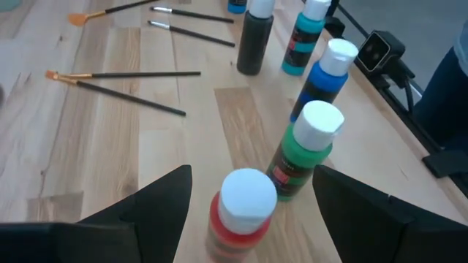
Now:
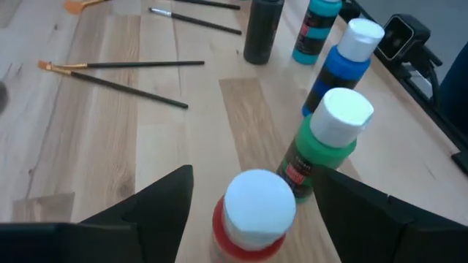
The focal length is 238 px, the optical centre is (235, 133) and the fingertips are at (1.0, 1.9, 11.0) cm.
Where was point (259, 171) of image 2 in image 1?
[249, 169]
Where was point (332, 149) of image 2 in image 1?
[311, 152]
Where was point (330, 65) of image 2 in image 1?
[312, 78]
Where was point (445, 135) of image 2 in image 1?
[417, 140]
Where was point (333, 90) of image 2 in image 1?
[310, 103]
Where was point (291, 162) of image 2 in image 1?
[277, 164]
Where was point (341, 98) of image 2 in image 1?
[317, 109]
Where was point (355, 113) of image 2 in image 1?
[328, 122]
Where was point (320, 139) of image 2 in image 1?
[301, 144]
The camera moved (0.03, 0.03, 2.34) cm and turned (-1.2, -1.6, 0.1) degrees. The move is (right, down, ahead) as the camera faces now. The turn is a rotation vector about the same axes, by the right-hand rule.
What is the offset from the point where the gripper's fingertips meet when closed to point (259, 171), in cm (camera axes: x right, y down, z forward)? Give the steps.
Same point in image 1: (249, 169)
Lens distortion: small
Without the rotation = (249, 169) rotated by (1.2, 1.6, -0.1) degrees = (256, 164)
Shift in y = 164 - 171 = -7 px, too small to triangulate
Depth ≈ 9.5 cm
Right of the camera = (x - centre x) × depth / focal length = (259 - 235) × 9.5 / 238 = 1.0 cm
Down from the camera = (y - centre y) × depth / focal length = (171 - 133) × 9.5 / 238 = 1.5 cm
From the fingertips = (right, down, depth) - fingertips = (1.0, 1.5, 9.5) - (1.0, 1.9, 11.0) = (0.0, -0.4, -1.5) cm
Between the fingers? yes
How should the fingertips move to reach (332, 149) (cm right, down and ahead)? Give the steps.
Same point in image 1: (311, 152)
Lens distortion: small
Without the rotation = (311, 152) rotated by (1.2, 1.6, -0.1) degrees = (318, 147)
Shift in x = 318 - 332 = -14 px
Pixels from centre = 318 - 235 = 83 px
Depth = (focal length × move right - pixels from centre × move ahead) / shift = (238 × 0.03 - 83 × 2.34) / (-14) = (7.14 - 194.22) / (-14) = -187.08 / (-14) = 13.4 cm
Right of the camera = (x - centre x) × depth / focal length = (332 - 235) × 13.4 / 238 = 5.5 cm
Down from the camera = (y - centre y) × depth / focal length = (149 - 133) × 13.4 / 238 = 0.9 cm
From the fingertips = (right, down, depth) - fingertips = (5.5, 0.9, 13.4) - (1.0, 1.9, 11.0) = (4.5, -1.0, 2.4) cm
Between the fingers? no
